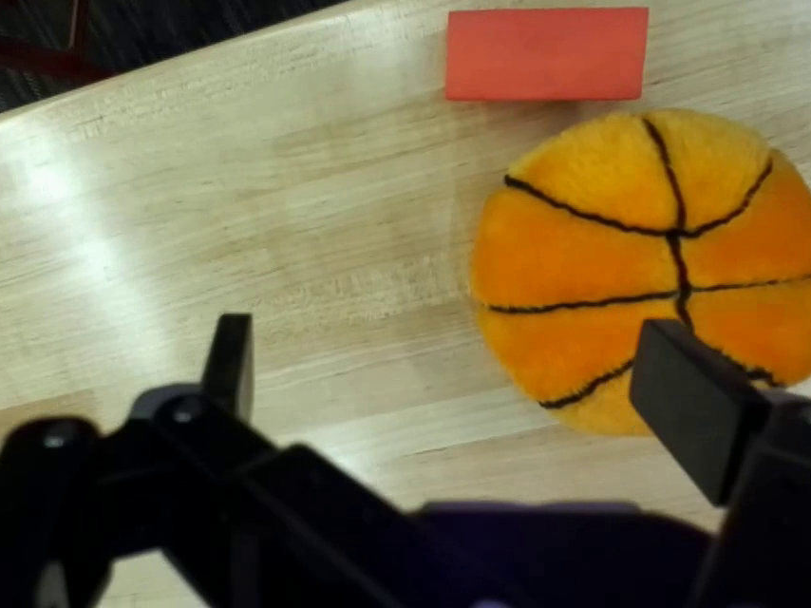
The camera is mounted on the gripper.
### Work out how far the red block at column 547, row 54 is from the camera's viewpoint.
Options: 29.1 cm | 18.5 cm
29.1 cm

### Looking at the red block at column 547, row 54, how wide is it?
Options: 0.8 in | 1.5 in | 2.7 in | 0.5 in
1.5 in

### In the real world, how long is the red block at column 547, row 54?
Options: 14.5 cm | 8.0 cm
8.0 cm

